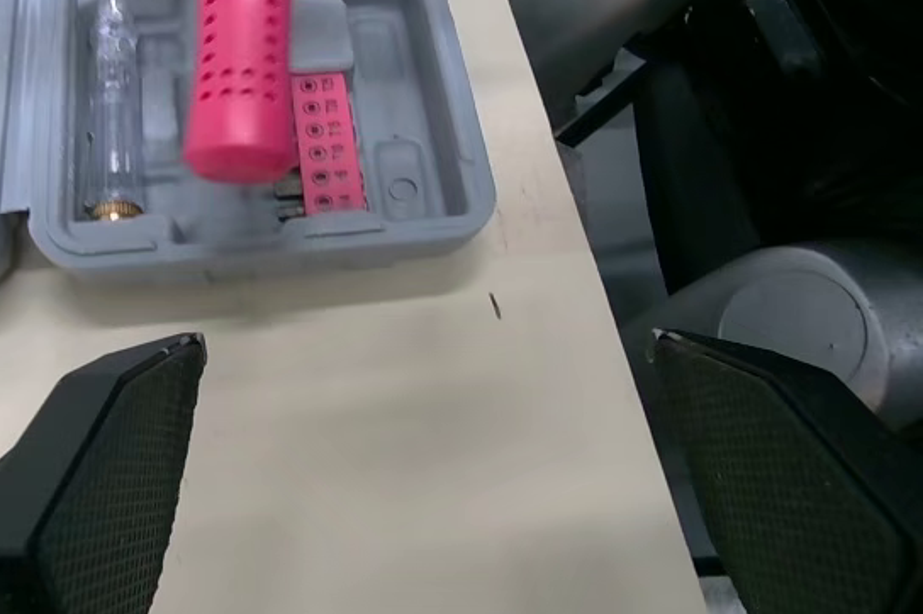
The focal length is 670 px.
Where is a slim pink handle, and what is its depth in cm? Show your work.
Pixel: (238, 141)
Edges: (197, 35), (287, 35)
Size in pixels = 287 - 197 = 90 px
Real size: about 1.7 cm
Depth = focal length * real size / size in pixels = 670 * 1.7 / 90 = 12.7 cm
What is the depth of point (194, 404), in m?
0.098
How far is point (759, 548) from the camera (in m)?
0.076
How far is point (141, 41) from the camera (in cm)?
18.9
